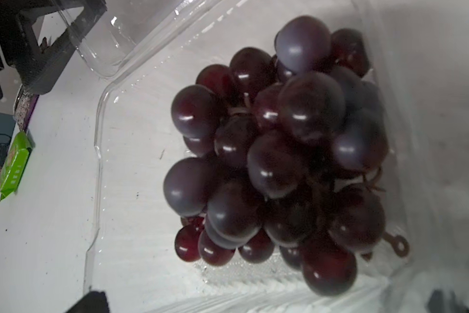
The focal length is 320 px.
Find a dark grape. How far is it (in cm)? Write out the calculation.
Pixel: (277, 157)
Edge pixels: (256, 139), (292, 190)
Size in the image = sqrt((292 - 256)^2 + (190 - 139)^2) = 62 px
Real size: about 2.0 cm
Distance from the camera = focal length * real size / size in the image = 320 * 2.0 / 62 = 10.3 cm
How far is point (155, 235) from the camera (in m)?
0.232
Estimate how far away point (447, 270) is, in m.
0.118
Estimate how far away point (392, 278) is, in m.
0.129
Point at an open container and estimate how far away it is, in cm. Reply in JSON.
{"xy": [105, 155], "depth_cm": 30.4}
